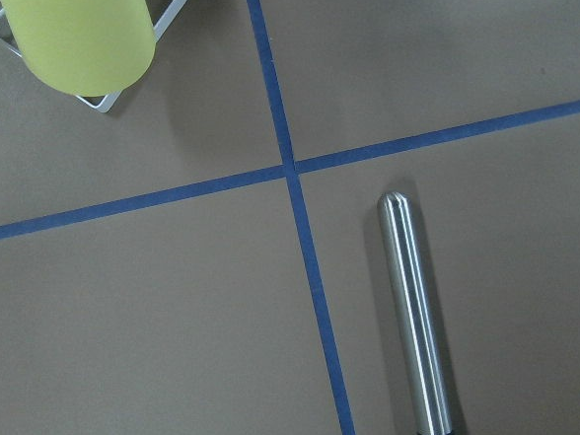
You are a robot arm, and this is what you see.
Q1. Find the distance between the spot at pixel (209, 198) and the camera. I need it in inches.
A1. 13.7

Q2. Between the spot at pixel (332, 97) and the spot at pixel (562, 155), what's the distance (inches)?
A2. 7.1

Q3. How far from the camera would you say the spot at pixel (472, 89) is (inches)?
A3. 13.7

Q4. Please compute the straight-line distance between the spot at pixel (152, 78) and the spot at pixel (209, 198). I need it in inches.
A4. 4.0

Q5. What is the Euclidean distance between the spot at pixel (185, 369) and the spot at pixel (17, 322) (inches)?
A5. 5.2

